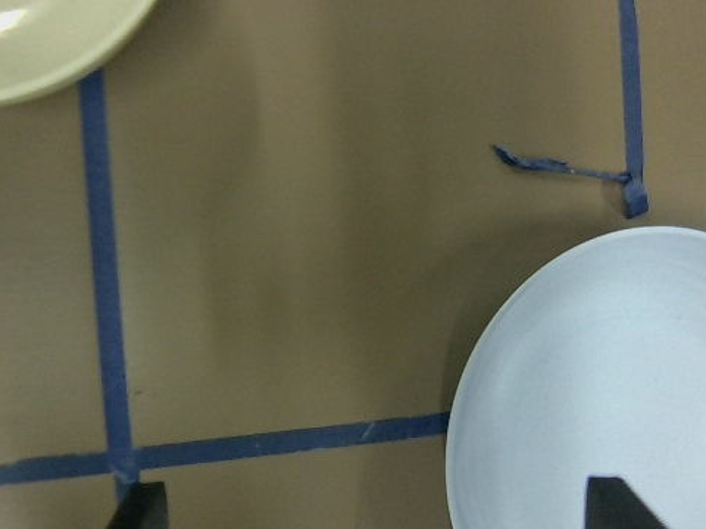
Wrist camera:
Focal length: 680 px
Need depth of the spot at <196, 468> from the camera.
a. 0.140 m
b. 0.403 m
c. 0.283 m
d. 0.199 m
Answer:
c
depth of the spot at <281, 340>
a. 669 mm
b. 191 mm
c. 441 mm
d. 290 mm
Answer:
d
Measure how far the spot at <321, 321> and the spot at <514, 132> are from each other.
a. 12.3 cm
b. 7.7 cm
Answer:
a
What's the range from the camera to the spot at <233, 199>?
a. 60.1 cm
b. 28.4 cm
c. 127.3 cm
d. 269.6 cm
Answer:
b
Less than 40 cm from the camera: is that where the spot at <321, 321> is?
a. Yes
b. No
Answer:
a
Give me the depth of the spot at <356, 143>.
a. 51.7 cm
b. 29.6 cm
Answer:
b
